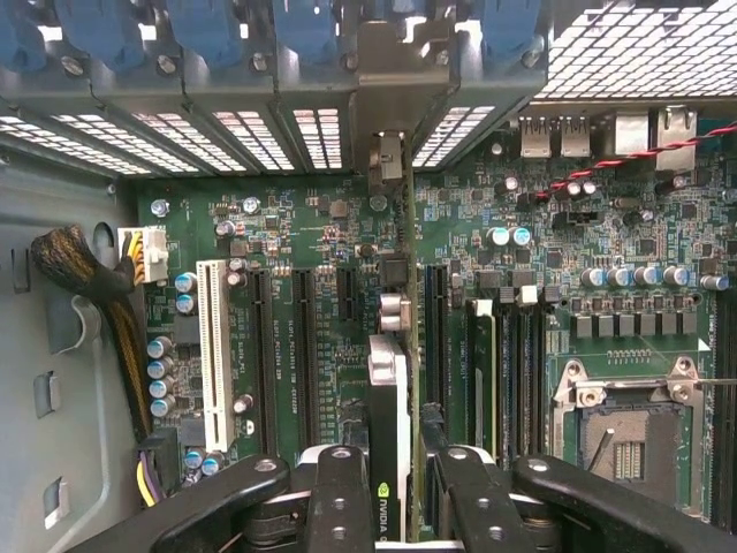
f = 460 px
Operator: Depth to the processor socket at (621, 425), please. (in cm)
Robot: 22.0 cm.
Operator: what is distance between the gpu at (390, 381) and the spot at (116, 57)
(in cm)
Robot: 10.6 cm.
Operator: camera to the green motherboard at (311, 229) distance pls
(in cm)
Robot: 21.1 cm.
Operator: What's the length of the vector from the processor socket at (621, 425) to the spot at (437, 191)? (in cm)
Robot: 14.5 cm.
Operator: What's the range from the camera to the gpu at (390, 381)? (in cm)
Robot: 13.6 cm.
Operator: Would you say the spot at (252, 272) is behind the spot at (116, 57), depth-wise, from the camera's view? Yes or no?
Robot: Yes.
Operator: Distance of the spot at (480, 188) from camera < 9 cm? Yes or no?
Robot: No.
Operator: How far does the spot at (293, 119) lie from the point of view of this shot? (in cm)
Robot: 12.2 cm.
